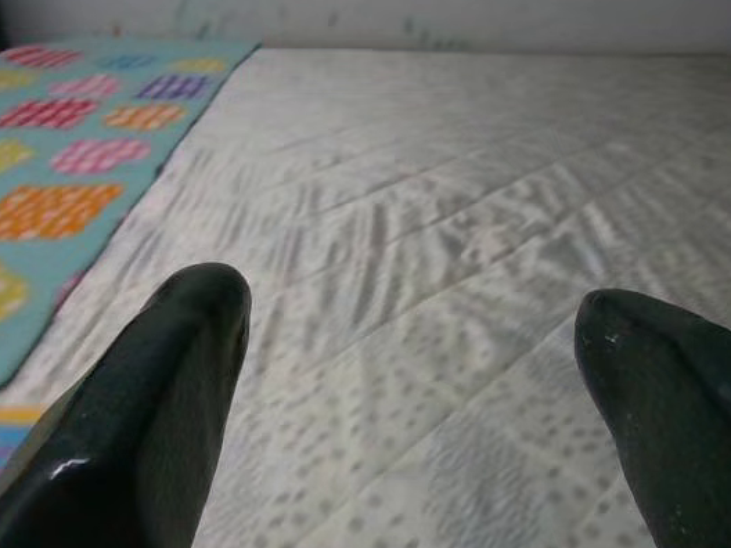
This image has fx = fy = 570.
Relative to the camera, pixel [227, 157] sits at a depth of 77 cm.
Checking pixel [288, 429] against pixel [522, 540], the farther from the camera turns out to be pixel [288, 429].
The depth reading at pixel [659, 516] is 8 cm.
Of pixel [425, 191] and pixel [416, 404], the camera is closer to pixel [416, 404].
